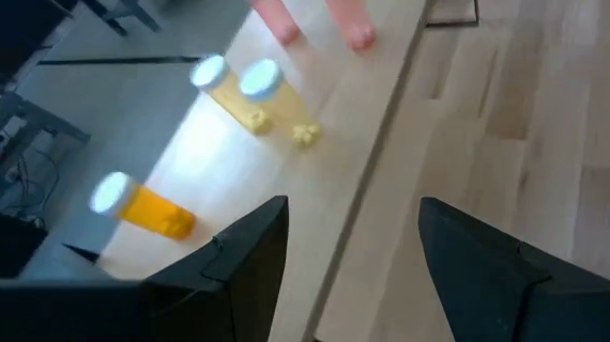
1. Am I right that the white cap located at (x=263, y=75) is wider than 0.6 inches?
1) No
2) Yes
2
2. Determine the physical width of the orange bottle located at (x=123, y=199). (Unit: inches) A rough figure will do.
1 inch
